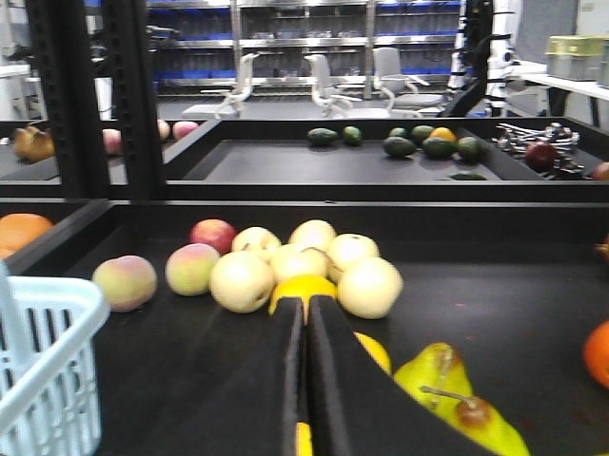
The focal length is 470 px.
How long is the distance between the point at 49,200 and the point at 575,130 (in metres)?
1.432

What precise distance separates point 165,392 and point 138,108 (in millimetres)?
524

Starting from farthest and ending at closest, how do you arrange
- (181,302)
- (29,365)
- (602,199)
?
(602,199) > (181,302) > (29,365)

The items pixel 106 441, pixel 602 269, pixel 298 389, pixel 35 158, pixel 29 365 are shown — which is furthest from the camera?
pixel 35 158

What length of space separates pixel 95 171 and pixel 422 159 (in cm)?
86.4

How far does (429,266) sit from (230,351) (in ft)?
1.169

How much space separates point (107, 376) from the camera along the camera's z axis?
53.5cm

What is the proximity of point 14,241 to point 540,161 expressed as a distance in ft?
3.757

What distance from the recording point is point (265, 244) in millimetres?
716

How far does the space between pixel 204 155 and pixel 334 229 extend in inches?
26.61

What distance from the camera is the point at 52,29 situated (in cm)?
80.9

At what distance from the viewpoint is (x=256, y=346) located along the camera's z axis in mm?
89

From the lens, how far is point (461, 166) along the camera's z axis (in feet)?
4.180

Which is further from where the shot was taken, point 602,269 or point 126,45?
point 126,45

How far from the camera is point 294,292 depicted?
591mm

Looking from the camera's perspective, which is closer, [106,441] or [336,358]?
[336,358]

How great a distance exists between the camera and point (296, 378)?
0.082 meters

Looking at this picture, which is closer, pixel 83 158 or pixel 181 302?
pixel 181 302

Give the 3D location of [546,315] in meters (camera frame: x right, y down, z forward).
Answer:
(0.323, 0.135, 0.625)

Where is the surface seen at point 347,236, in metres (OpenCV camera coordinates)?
(0.070, 0.035, 0.715)

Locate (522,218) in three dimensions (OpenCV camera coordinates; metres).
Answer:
(0.381, 0.009, 0.816)

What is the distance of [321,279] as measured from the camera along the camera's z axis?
620 mm

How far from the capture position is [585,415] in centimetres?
46.5
